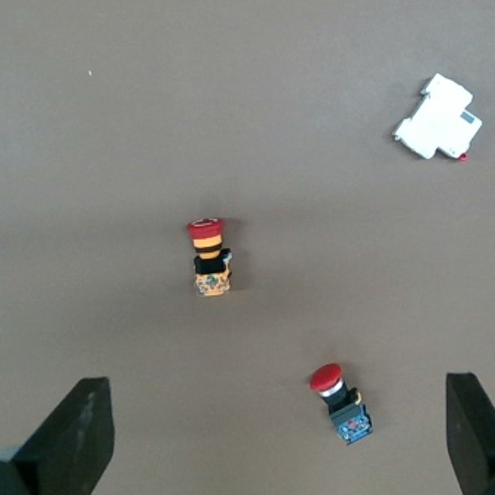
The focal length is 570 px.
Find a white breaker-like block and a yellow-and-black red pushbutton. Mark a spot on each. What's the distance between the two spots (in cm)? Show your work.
White breaker-like block: at (438, 115), depth ~ 56.3 cm
Yellow-and-black red pushbutton: at (207, 253), depth ~ 58.8 cm
Difference across the image ~ 27.2 cm
Depth difference = 58.8 - 56.3 = 2.5 cm
Total distance = sqrt(difference across the image**2 + depth difference**2) = sqrt(27.2**2 + 2.5**2) = 27.3 cm
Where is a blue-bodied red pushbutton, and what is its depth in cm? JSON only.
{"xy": [342, 401], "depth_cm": 60.3}
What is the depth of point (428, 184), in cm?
60.3
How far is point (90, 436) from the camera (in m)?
0.134
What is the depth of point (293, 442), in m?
0.631
